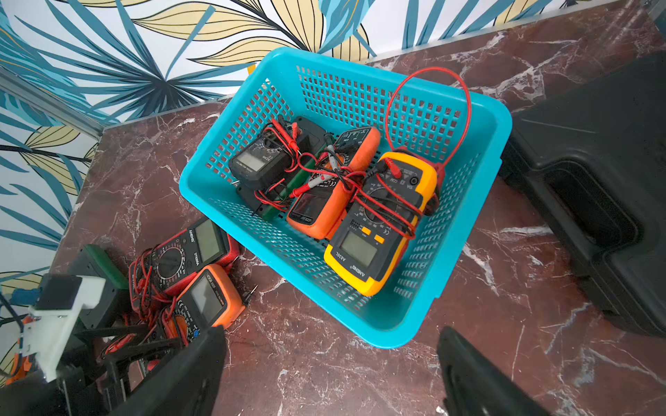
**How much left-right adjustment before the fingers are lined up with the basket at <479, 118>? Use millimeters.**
166mm right

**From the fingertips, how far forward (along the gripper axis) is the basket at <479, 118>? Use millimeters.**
Approx. 209mm

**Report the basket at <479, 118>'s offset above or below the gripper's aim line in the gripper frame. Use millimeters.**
52mm up

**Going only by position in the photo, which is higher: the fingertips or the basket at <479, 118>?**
The basket at <479, 118>

